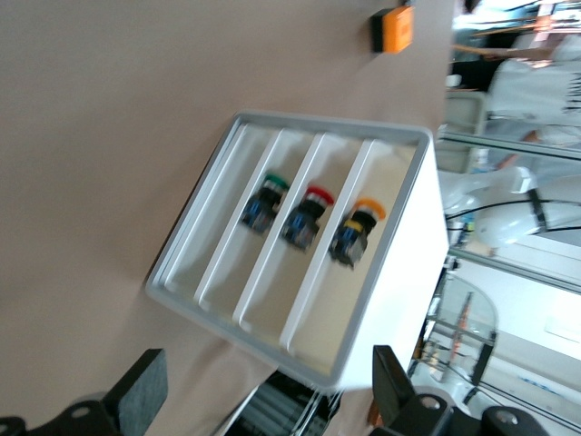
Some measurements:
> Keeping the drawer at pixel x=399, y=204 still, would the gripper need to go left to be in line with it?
No
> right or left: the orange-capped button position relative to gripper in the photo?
Right
